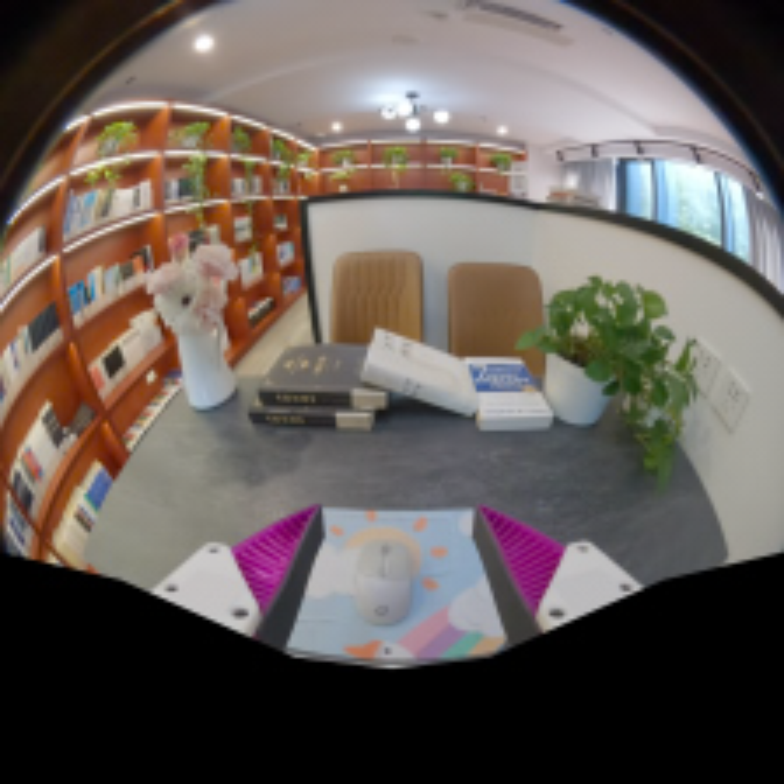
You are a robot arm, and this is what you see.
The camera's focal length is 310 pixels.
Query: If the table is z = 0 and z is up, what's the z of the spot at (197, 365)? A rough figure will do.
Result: approx. 4 in
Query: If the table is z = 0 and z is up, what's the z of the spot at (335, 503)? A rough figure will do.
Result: approx. 0 in
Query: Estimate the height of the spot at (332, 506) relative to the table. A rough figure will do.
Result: approx. 0 in
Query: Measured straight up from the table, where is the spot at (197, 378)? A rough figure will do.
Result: approx. 3 in
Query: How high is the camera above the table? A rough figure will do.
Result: approx. 14 in
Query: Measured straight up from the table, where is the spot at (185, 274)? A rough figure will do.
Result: approx. 12 in
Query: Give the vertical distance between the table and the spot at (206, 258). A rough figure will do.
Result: approx. 12 in
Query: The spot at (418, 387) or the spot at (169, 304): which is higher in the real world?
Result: the spot at (169, 304)
